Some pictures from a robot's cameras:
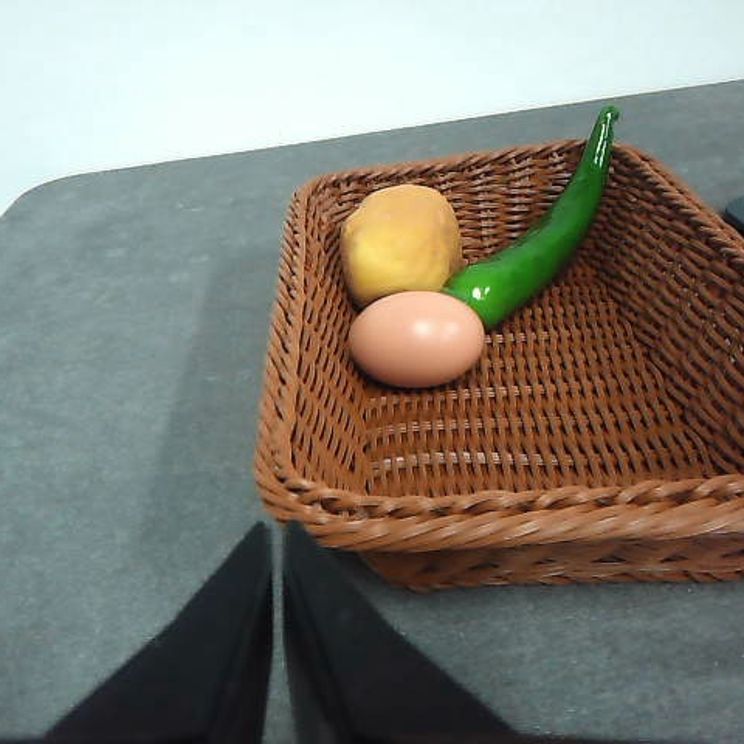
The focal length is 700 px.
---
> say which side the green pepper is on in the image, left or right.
right
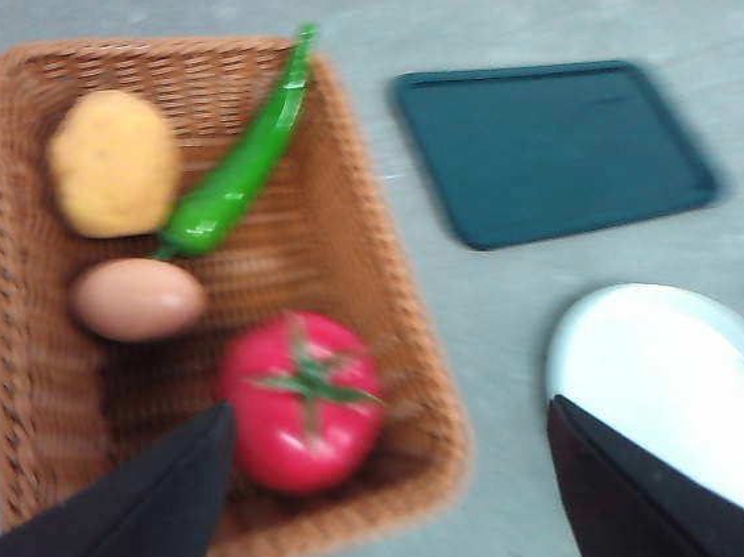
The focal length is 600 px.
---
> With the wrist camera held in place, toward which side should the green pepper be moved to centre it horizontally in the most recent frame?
right
